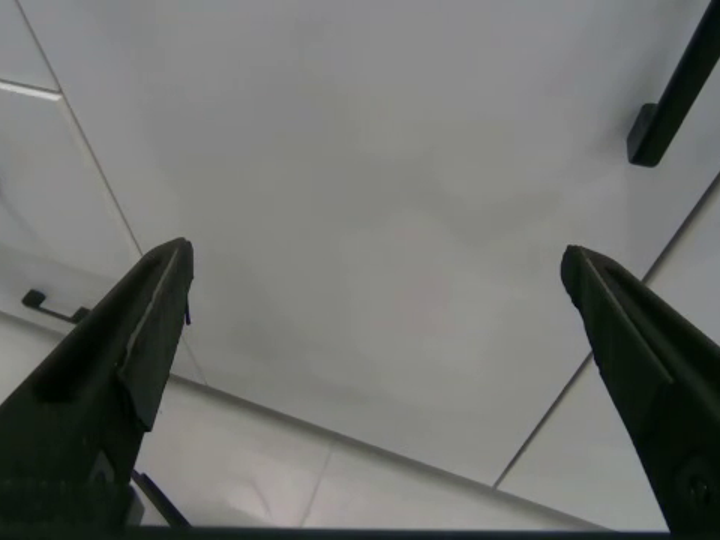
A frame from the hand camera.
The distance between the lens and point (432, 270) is 34 centimetres.
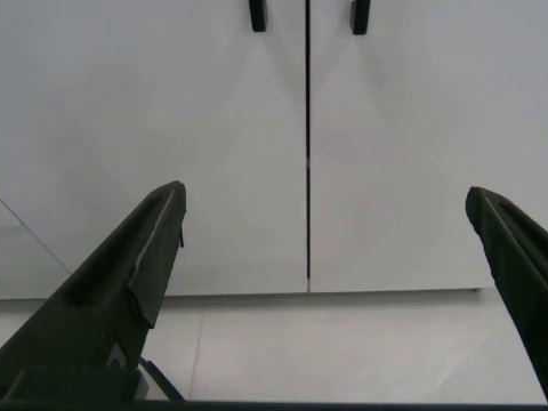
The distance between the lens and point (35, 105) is 37 centimetres.
